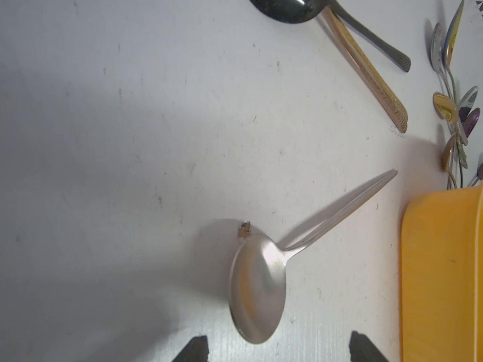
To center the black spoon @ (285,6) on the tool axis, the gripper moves 12mm to the right and 128mm up.
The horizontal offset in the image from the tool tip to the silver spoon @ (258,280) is 4mm to the left.
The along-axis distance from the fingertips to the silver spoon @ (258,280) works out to 33mm.
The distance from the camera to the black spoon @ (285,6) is 137mm.
